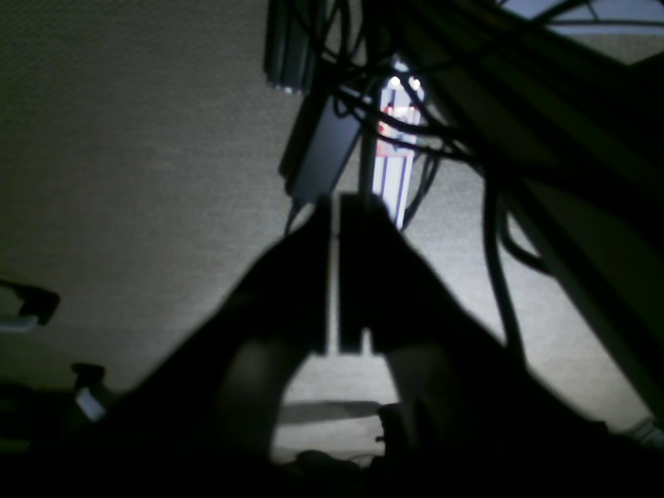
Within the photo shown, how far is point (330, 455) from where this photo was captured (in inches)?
55.81

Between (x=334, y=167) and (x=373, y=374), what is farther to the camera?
(x=373, y=374)

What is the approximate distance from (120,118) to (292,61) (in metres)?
0.305

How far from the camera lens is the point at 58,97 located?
0.606 metres

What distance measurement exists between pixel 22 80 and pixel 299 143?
427mm

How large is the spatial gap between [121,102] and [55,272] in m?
0.444

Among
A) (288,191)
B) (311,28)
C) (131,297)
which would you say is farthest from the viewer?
(131,297)

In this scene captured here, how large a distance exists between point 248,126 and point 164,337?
2.052 feet

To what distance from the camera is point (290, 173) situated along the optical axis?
0.646 metres

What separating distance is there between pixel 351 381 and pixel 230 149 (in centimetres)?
77.3

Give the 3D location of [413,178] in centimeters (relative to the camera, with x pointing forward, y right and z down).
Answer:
(67.4, 14.8, -12.6)

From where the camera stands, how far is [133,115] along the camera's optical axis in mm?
622

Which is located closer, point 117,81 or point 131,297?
point 117,81

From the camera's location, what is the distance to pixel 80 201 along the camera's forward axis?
722 millimetres

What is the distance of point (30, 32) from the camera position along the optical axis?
21.69 inches

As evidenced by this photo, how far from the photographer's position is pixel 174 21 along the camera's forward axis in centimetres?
53.9

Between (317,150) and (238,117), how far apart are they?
141mm

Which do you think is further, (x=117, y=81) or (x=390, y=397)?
(x=390, y=397)

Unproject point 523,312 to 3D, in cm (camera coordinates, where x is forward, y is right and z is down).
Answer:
(94.3, 49.4, 16.5)

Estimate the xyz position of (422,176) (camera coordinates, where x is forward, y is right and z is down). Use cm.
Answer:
(67.2, 16.4, -13.1)

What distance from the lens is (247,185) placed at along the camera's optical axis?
2.300 ft

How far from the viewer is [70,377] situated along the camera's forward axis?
107.9 cm

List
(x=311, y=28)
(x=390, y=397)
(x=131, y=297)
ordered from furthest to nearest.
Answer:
(x=390, y=397)
(x=131, y=297)
(x=311, y=28)
